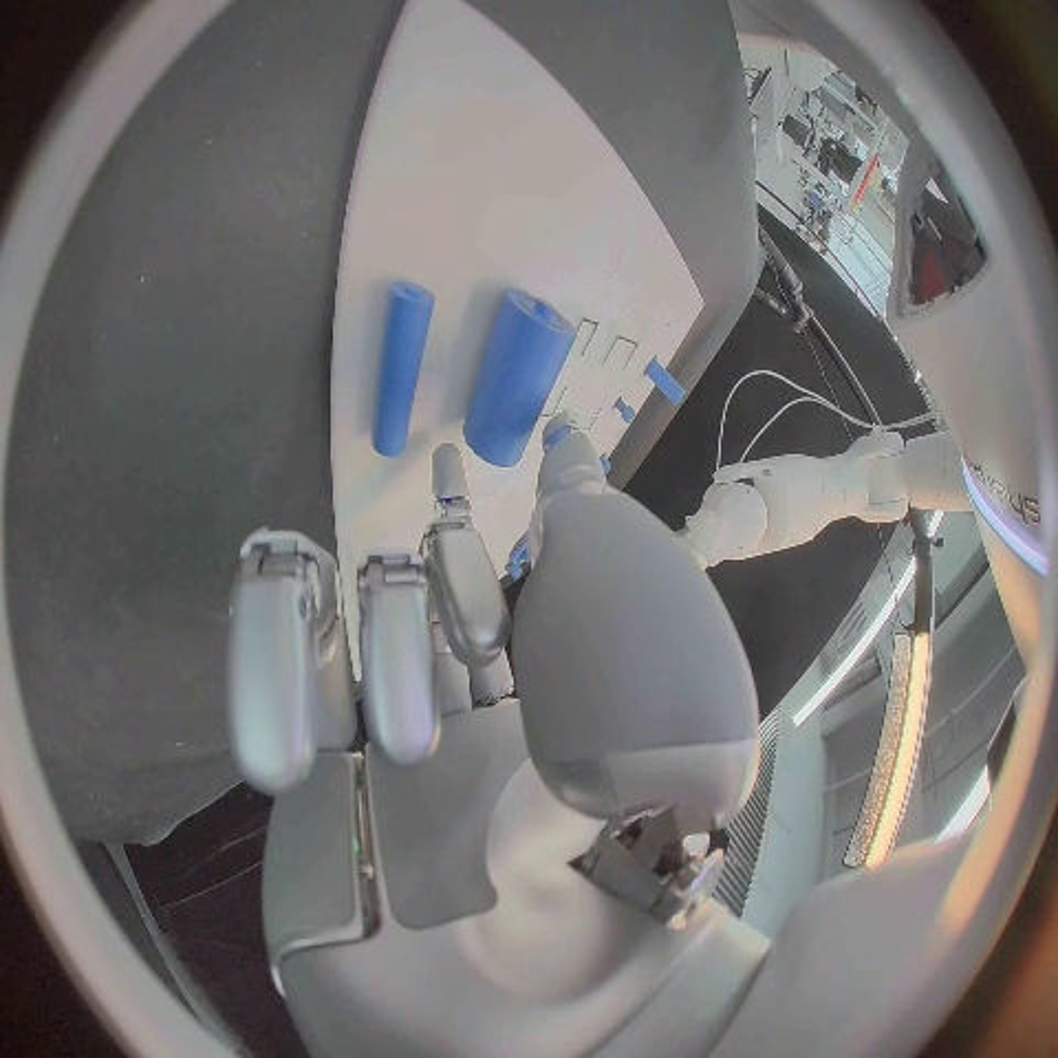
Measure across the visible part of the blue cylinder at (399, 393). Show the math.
True size: about 4.9 cm
Opposite edges: (393, 456), (412, 285)
Size in the image = sqrt((412 - 393)^2 + (456 - 285)^2) = 172 px
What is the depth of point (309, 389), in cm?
8.2
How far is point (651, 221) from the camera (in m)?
0.129
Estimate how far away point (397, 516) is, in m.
0.155
